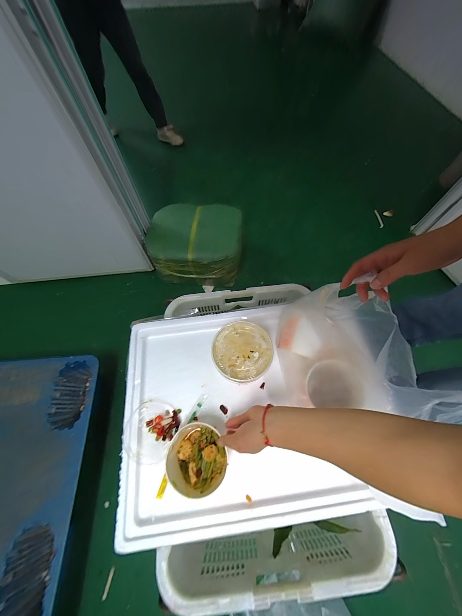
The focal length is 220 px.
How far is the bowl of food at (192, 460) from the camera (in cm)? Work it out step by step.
Edges: (196, 421), (196, 498)
True span: about 15.7 cm
Apparent span = 498 - 421 = 77 px
Depth = focal length * true span / apparent span = 220 * 15.7 / 77 = 44.9 cm
